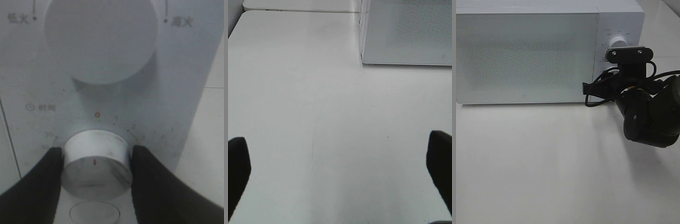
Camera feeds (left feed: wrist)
the timer knob @ (x=95, y=165) from gripper fingertips - 1.2 centimetres
